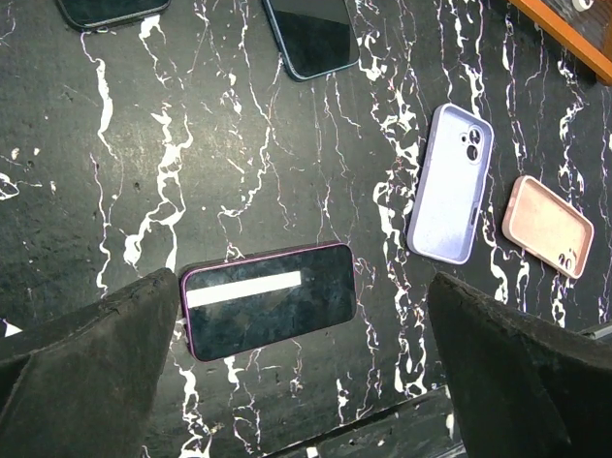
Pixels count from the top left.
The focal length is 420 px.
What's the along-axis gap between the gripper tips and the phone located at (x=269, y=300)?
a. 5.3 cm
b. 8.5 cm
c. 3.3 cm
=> b.
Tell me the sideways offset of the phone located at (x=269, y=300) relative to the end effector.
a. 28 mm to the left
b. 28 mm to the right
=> a.
